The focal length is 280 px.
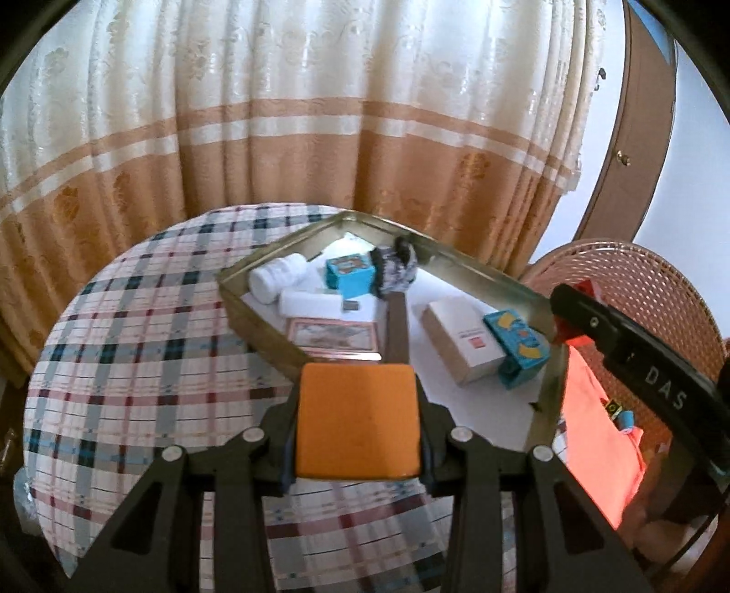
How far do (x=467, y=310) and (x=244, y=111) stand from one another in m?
0.44

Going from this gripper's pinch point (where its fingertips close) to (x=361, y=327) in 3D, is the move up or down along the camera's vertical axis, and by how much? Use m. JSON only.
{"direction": "up", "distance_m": 0.022}

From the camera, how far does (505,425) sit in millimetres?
188

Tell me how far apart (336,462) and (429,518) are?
0.416 feet

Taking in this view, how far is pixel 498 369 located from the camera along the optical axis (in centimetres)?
21.8

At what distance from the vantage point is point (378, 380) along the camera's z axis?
0.296 feet

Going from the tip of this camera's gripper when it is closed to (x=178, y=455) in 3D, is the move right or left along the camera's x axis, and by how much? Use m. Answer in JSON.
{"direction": "left", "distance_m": 0.052}

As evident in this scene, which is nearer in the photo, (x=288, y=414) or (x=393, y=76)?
(x=288, y=414)

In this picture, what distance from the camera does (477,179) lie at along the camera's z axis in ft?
2.03

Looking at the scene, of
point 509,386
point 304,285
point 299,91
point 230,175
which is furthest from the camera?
point 230,175

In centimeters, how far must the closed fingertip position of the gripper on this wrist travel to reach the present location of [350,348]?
8.1

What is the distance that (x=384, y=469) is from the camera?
0.07 metres

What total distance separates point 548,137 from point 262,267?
71.5 centimetres

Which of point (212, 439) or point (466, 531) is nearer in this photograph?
point (466, 531)

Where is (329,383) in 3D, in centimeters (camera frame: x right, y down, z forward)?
(-0.9, 2.3, 8.9)

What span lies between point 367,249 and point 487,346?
0.634 ft

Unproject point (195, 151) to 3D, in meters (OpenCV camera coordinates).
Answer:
(-0.285, -0.283, 0.372)

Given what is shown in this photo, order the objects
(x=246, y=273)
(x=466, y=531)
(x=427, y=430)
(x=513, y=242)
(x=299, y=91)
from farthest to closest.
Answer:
(x=513, y=242)
(x=299, y=91)
(x=246, y=273)
(x=427, y=430)
(x=466, y=531)

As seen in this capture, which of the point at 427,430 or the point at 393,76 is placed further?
the point at 393,76

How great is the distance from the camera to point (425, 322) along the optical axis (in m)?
0.25

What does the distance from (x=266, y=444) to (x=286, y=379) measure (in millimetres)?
147

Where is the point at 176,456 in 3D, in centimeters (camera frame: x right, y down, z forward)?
(-5.3, 4.3, 6.2)

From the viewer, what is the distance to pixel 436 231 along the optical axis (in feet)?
2.31

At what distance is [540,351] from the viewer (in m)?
0.20

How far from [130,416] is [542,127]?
855 mm

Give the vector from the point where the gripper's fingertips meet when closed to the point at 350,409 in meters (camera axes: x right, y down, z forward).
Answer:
(-0.002, -0.004, -0.047)

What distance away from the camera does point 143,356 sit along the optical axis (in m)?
0.21
